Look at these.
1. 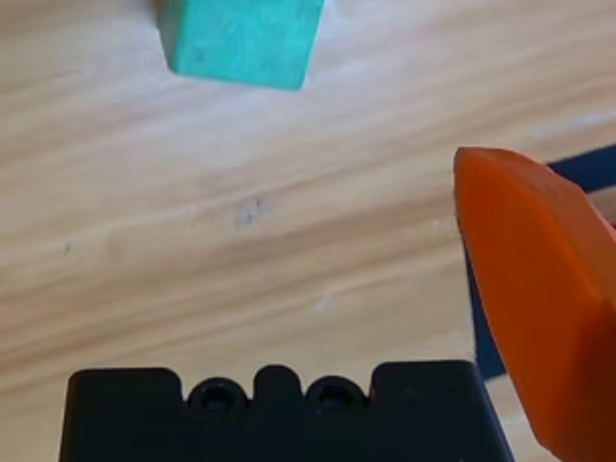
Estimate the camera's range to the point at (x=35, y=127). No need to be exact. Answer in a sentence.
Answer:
The point at (x=35, y=127) lies at roughly 0.26 metres from the camera.
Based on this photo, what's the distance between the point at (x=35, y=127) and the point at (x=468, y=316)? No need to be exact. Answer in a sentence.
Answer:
The Euclidean distance from the point at (x=35, y=127) to the point at (x=468, y=316) measures 0.20 metres.
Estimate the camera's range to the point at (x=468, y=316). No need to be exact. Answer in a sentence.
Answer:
The estimated depth of the point at (x=468, y=316) from the camera is 0.35 metres.
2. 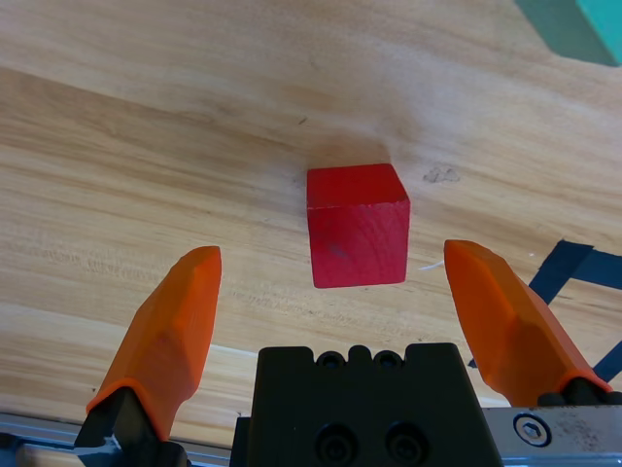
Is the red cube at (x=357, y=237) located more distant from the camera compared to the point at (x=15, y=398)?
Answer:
No
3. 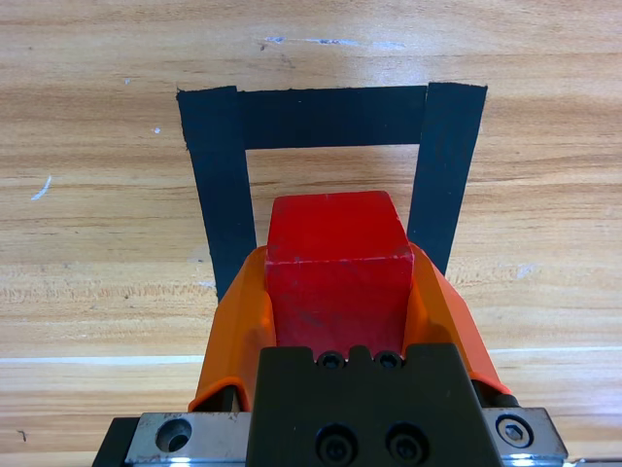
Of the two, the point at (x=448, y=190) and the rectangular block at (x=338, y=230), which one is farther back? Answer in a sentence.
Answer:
Of the point at (x=448, y=190) and the rectangular block at (x=338, y=230), the more remote from the camera is the point at (x=448, y=190).
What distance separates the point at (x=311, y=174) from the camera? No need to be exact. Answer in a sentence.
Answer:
The picture puts the point at (x=311, y=174) at a depth of 0.14 metres.
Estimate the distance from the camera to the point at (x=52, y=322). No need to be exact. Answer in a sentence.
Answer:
The z-distance from the camera to the point at (x=52, y=322) is 0.18 metres.
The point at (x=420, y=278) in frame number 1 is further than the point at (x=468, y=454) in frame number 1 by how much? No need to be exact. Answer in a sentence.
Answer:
Relative to the point at (x=468, y=454) in frame number 1, the point at (x=420, y=278) in frame number 1 is further back by 0.26 metres.
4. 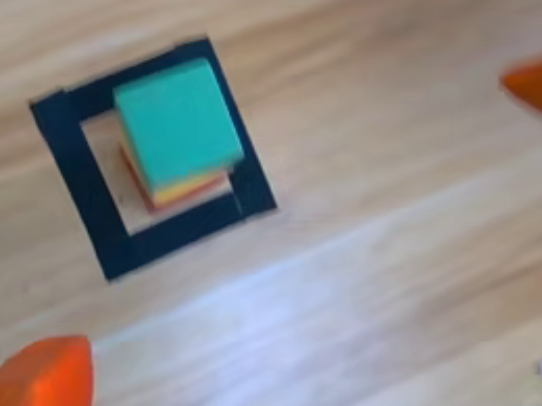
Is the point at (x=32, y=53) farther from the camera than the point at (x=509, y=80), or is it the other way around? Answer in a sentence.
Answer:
Of the point at (x=32, y=53) and the point at (x=509, y=80), the one farther from the camera is the point at (x=32, y=53).
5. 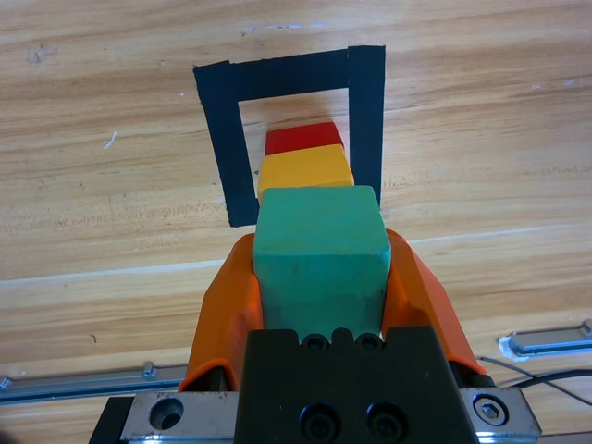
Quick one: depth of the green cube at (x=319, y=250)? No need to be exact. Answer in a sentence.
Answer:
The green cube at (x=319, y=250) lies at roughly 0.11 metres from the camera.
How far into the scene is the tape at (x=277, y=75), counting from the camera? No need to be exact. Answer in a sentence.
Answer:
The camera is separated from the tape at (x=277, y=75) by 0.20 metres.
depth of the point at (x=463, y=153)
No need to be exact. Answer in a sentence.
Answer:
The point at (x=463, y=153) is at a depth of 0.23 metres.
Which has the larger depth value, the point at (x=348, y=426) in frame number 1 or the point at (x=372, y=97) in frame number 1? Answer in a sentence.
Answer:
Between the point at (x=348, y=426) in frame number 1 and the point at (x=372, y=97) in frame number 1, the greater distance from the camera belongs to the point at (x=372, y=97) in frame number 1.
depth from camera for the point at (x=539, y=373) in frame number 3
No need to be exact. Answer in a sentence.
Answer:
The scene depth at the point at (x=539, y=373) in frame number 3 is 0.21 metres.
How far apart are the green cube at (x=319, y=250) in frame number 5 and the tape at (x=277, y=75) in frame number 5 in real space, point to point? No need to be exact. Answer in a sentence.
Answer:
Measured point to point, the green cube at (x=319, y=250) in frame number 5 and the tape at (x=277, y=75) in frame number 5 are 0.13 metres apart.
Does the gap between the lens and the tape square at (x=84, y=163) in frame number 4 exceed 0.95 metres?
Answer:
No
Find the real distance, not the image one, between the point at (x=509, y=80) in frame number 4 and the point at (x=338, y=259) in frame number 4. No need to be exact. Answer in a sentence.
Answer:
The point at (x=509, y=80) in frame number 4 and the point at (x=338, y=259) in frame number 4 sit about 0.20 metres from each other.
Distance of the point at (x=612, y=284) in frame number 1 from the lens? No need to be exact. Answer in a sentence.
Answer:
By my estimate, the point at (x=612, y=284) in frame number 1 is 0.11 metres from the camera.
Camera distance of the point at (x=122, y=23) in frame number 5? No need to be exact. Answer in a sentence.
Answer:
Relative to the camera, the point at (x=122, y=23) in frame number 5 sits at a depth of 0.18 metres.
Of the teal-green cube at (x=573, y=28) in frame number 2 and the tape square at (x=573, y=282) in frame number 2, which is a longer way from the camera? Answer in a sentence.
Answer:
Comparing how far the teal-green cube at (x=573, y=28) in frame number 2 and the tape square at (x=573, y=282) in frame number 2 are from the camera, the farther is the tape square.
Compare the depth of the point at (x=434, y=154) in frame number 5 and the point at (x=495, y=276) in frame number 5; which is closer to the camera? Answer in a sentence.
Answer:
Depth-wise, of the point at (x=434, y=154) in frame number 5 and the point at (x=495, y=276) in frame number 5, the nearer is the point at (x=434, y=154) in frame number 5.
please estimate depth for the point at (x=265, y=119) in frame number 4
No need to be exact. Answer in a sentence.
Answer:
The range from the camera to the point at (x=265, y=119) in frame number 4 is 0.46 metres.
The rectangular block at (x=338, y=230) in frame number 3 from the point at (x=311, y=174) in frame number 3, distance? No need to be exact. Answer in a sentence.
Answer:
A straight line from the rectangular block at (x=338, y=230) in frame number 3 to the point at (x=311, y=174) in frame number 3 would be 0.03 metres long.
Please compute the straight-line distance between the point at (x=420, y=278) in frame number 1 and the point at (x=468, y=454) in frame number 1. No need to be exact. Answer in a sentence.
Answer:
The Euclidean distance from the point at (x=420, y=278) in frame number 1 to the point at (x=468, y=454) in frame number 1 measures 0.26 metres.
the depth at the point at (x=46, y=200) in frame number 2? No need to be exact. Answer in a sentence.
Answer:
The point at (x=46, y=200) in frame number 2 appears at a camera distance of 0.19 metres.
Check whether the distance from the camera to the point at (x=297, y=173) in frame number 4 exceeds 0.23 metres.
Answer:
Yes
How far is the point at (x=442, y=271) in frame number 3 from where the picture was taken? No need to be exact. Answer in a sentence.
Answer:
The point at (x=442, y=271) in frame number 3 appears at a camera distance of 0.17 metres.
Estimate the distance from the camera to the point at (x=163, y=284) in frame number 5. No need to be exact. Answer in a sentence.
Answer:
The camera is separated from the point at (x=163, y=284) in frame number 5 by 0.28 metres.
